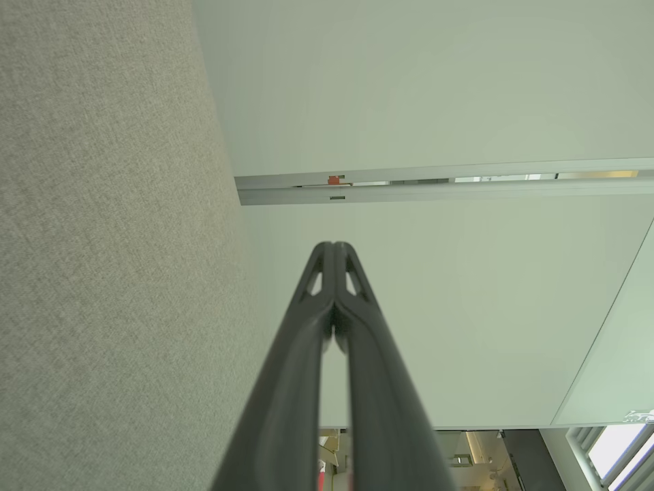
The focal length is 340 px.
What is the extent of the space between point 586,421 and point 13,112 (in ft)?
5.592

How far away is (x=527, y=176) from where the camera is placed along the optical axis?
2.383 feet

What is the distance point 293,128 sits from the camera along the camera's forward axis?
68.2cm

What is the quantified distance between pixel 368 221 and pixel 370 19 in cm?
41.4

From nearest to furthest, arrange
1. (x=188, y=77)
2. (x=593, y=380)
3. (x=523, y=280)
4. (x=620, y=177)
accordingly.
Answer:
1. (x=188, y=77)
2. (x=620, y=177)
3. (x=523, y=280)
4. (x=593, y=380)

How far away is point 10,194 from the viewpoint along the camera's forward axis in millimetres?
139

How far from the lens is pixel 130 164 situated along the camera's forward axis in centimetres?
21.5

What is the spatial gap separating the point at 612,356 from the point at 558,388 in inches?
7.71

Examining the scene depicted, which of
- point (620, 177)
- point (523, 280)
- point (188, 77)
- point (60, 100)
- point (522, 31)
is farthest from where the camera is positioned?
point (523, 280)

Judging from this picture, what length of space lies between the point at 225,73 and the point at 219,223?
422 millimetres

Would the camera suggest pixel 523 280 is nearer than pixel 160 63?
No

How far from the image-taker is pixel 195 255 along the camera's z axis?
0.297 meters

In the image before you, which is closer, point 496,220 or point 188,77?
point 188,77

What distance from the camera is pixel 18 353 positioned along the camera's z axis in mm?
143

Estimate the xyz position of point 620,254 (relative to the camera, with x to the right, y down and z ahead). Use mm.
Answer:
(744, 23, 820)

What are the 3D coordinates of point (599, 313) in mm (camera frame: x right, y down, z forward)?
(776, 193, 930)

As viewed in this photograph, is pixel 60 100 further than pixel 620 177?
No

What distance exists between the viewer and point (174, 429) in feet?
0.853

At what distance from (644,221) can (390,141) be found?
652 mm

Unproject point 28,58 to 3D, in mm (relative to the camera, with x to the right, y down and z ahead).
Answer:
(-140, -87, 145)

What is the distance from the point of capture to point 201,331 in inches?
12.08

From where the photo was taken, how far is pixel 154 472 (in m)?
0.235

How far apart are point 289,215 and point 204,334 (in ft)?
1.685
